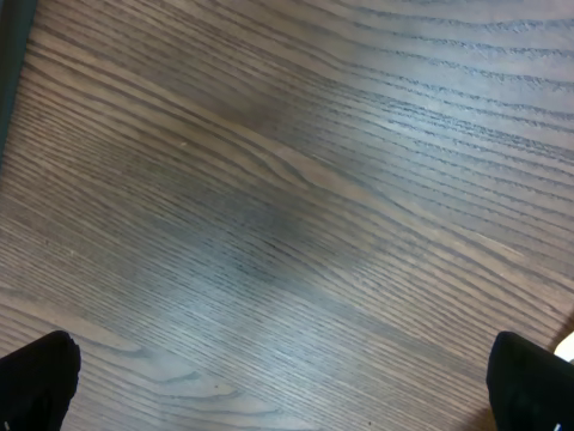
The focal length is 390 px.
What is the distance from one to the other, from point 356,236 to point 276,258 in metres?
0.049

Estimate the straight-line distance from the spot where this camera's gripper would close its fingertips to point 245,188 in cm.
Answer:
13.9

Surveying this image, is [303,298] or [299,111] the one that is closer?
[299,111]

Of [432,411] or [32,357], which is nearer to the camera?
[32,357]

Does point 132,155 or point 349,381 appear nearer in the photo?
point 132,155

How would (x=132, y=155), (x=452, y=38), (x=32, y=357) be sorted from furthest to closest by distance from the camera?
(x=132, y=155)
(x=452, y=38)
(x=32, y=357)

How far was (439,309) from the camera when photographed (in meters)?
0.234

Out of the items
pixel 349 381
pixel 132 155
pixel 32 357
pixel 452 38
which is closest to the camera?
pixel 32 357

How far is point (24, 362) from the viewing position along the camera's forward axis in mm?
78

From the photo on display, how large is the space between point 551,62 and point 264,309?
0.204 meters

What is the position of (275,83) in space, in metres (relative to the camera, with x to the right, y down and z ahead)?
(-0.006, -0.070, 0.207)

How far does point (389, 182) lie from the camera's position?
216 millimetres

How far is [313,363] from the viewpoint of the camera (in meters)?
0.251

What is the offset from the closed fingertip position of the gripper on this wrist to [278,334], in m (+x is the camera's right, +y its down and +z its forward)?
(-0.002, 0.042, 0.153)

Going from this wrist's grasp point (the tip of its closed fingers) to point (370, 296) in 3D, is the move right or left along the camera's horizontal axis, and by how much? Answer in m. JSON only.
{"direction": "right", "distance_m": 0.054}

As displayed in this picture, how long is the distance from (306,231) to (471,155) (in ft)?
0.321

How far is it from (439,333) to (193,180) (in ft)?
0.572

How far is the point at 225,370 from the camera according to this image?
0.259 meters

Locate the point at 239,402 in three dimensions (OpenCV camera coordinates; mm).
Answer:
(-33, 129, 265)

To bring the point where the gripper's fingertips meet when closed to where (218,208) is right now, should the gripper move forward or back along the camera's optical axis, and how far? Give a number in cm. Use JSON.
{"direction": "forward", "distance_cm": 13.3}

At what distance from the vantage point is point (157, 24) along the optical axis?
0.666 feet

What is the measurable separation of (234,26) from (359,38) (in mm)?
64

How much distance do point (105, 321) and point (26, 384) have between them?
194 millimetres

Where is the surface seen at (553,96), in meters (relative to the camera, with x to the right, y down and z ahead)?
(0.134, -0.060, 0.198)

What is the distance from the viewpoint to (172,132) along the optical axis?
0.715ft

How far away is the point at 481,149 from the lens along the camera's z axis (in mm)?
207

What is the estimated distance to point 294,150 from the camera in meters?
0.215
